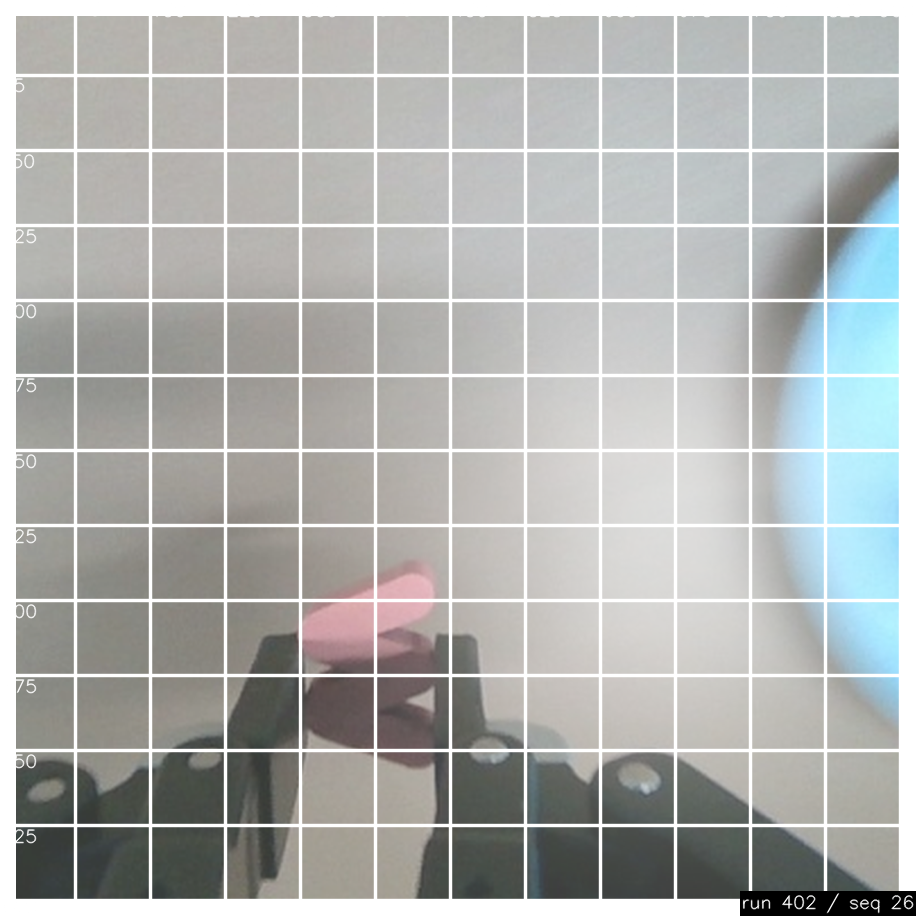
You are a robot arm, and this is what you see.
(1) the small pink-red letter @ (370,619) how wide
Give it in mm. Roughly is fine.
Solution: Roughly 18 mm.
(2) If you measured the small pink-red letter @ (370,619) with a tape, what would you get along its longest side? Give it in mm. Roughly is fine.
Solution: Looks like 30 mm.
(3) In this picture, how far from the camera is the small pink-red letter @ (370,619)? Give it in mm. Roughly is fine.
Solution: Depth: 144 mm.
